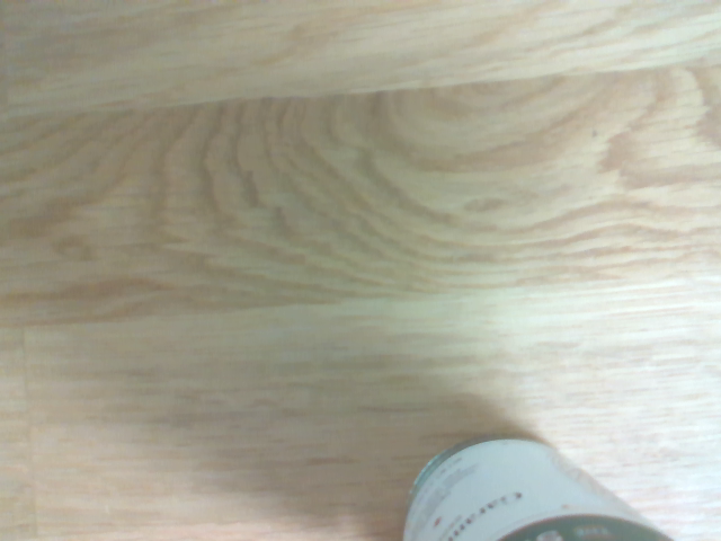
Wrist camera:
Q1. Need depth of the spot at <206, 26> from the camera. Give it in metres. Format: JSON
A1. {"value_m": 0.186}

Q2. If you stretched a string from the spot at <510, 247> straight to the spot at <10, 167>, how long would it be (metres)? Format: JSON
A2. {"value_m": 0.137}

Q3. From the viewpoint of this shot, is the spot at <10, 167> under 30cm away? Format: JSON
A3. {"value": true}

